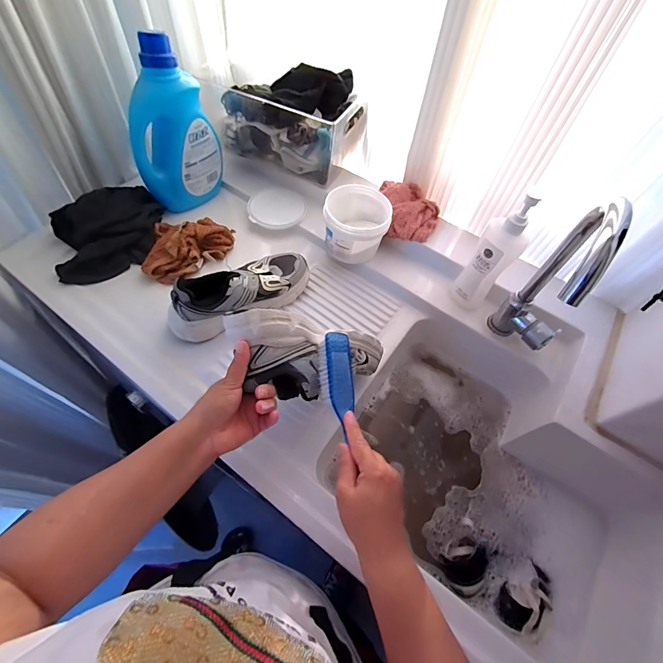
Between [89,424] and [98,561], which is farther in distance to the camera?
[89,424]

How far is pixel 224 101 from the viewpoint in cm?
73.7

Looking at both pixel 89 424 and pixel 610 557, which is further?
pixel 89 424

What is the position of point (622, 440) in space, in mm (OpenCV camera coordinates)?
(400, 150, 473)

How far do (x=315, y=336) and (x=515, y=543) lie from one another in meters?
0.46

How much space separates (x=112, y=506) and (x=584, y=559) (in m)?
0.65

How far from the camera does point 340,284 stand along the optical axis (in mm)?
688

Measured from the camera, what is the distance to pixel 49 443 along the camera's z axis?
0.80 m

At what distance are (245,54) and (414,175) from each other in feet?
1.52

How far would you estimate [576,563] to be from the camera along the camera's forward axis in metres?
0.53

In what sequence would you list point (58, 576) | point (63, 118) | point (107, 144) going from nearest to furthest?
point (58, 576), point (63, 118), point (107, 144)

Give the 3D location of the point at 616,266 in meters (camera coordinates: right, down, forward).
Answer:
(0.482, -0.110, 0.582)

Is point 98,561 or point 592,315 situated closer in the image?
point 98,561

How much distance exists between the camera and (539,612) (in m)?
0.47

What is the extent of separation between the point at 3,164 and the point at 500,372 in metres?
0.93

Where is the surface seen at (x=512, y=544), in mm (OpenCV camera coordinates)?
(283, 332, 539)

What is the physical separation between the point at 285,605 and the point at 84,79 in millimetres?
807

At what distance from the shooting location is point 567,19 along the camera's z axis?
0.41 meters

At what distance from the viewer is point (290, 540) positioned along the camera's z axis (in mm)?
1169

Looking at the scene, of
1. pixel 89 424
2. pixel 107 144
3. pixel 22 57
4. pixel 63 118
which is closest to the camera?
pixel 22 57

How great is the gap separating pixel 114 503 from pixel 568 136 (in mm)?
715

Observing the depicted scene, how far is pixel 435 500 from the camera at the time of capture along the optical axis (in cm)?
56.6

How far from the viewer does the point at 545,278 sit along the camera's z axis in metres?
0.52
